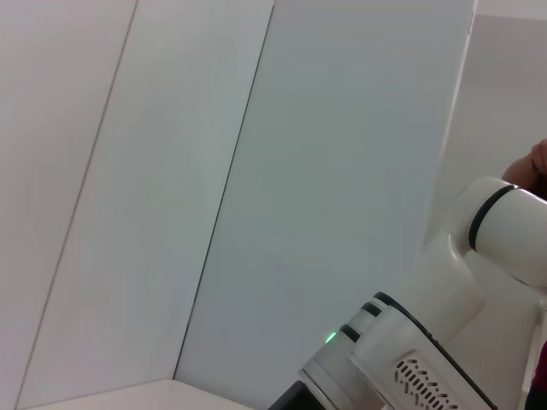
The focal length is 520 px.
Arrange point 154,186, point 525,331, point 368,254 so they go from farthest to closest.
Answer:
point 525,331
point 368,254
point 154,186

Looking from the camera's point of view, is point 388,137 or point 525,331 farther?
point 525,331

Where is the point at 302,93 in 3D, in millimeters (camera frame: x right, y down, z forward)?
(68, -228, 1042)

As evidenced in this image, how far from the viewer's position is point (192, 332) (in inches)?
40.06

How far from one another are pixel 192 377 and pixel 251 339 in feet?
0.448

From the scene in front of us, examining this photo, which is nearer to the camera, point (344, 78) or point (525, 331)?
point (344, 78)

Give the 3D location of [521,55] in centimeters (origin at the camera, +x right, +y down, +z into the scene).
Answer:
(87.5, -52.6, 181.3)

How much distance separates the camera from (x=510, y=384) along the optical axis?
5.429 feet

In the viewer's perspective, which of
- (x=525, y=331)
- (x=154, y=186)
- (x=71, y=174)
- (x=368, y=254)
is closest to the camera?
(x=71, y=174)

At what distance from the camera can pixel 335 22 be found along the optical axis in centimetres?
104.7

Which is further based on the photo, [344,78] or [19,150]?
[344,78]

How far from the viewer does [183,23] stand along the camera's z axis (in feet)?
2.673

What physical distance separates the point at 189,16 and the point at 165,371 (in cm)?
63.1

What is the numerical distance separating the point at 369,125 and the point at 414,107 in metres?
0.088

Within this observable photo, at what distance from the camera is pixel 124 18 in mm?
692

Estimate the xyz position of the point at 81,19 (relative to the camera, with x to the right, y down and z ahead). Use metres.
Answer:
(-0.221, -0.224, 0.624)

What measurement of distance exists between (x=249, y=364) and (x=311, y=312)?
0.504ft

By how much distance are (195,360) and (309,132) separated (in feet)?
1.628

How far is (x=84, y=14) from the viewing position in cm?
62.7

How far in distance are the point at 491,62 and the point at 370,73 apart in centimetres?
103.7

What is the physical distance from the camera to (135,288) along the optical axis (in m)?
0.836

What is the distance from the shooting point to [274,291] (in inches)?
38.99

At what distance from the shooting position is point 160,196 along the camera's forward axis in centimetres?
84.7
